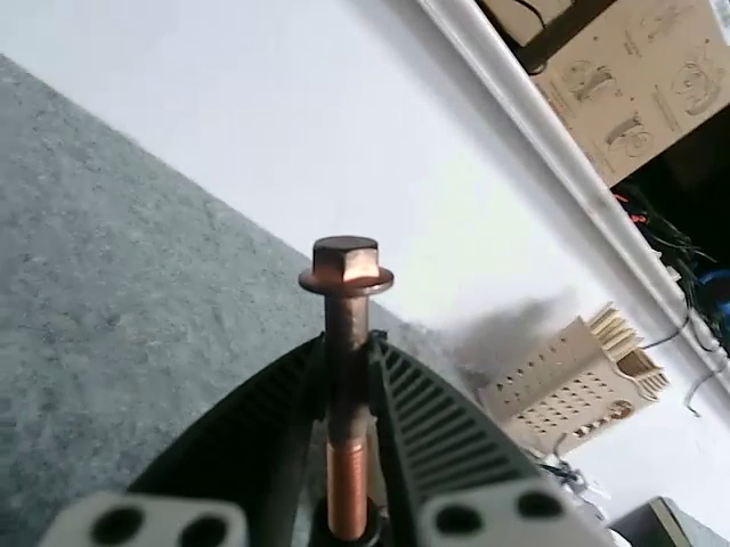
So which is further, the point at (421,133) or the point at (35,331)? -> The point at (421,133), I'd say.
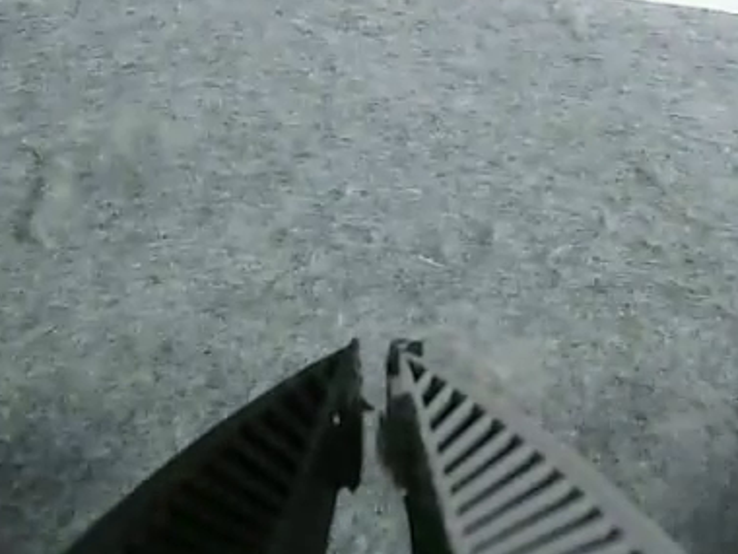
So which is further, the point at (290,405) or the point at (692,304)? -> The point at (692,304), I'd say.
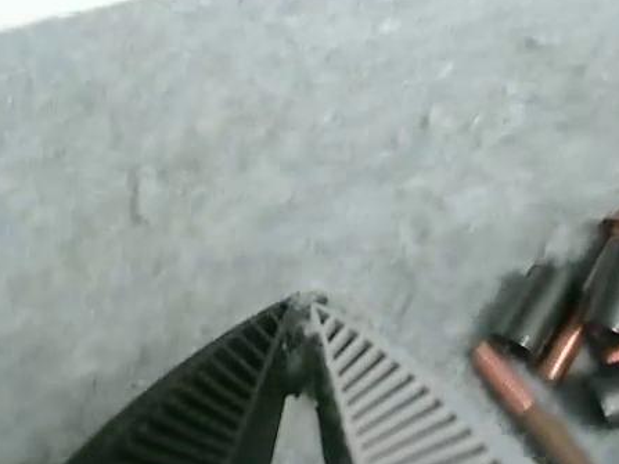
So which is further, the point at (223,78) or the point at (492,94)? -> The point at (223,78), I'd say.
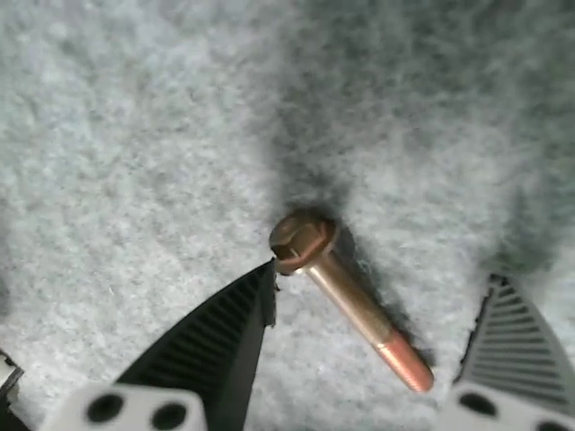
So which is further, the point at (502,405) or the point at (192,329)? -> The point at (192,329), I'd say.
